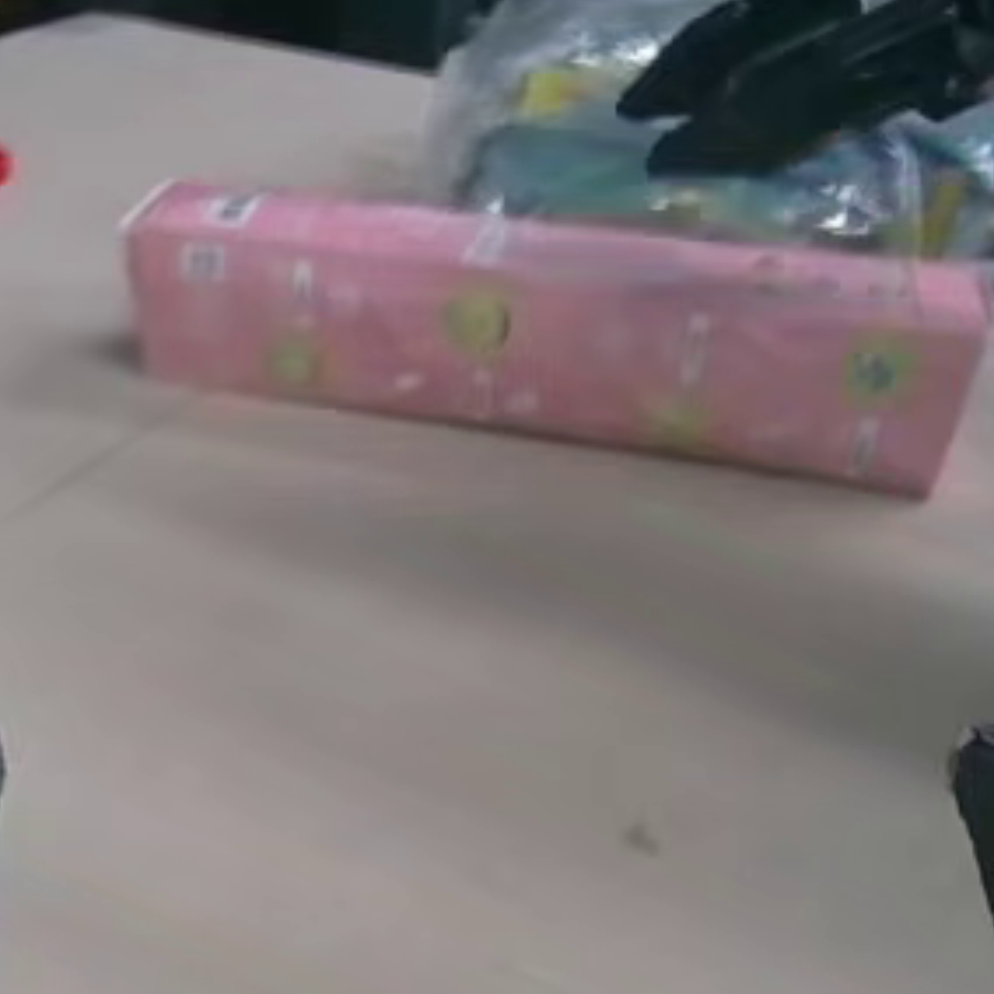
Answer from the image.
**Question:** Along whichever side is longest, how long is the pink carton at (831,365)? Use cm.
**Answer:** 25.2 cm.

**Question:** Can you tell whether the pink carton at (831,365) is broader than 10 cm? Answer yes or no.
**Answer:** No.

**Question:** Tell me how far into the scene the pink carton at (831,365) sits, measured from the camera. Use cm.
**Answer:** 39.5 cm.

